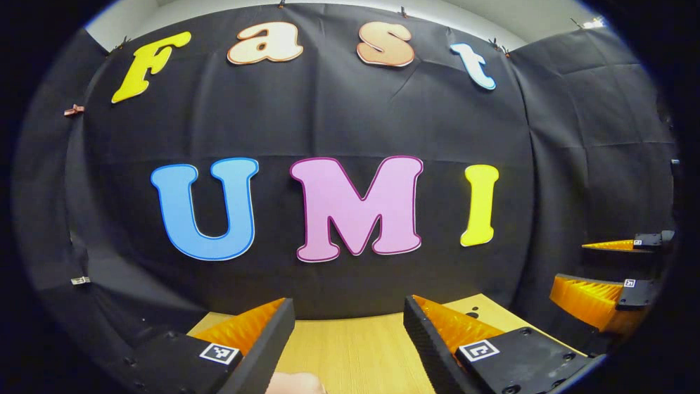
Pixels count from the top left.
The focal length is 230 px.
What's the range from the camera to point column 371, row 281, in centimeters? Just the number.

63

Please tell me the depth of point column 268, row 229 as seen from the camera. (in centimeters) Just the number.

58

i need the depth for point column 321, row 329
(in centimeters) Just the number.

59

Find the distance between point column 361, row 289 and the camera. (in centimeters) Just the number.

63

Let me check the distance from point column 371, row 281 to point column 321, row 329. (in centimeters) Just the number.

24

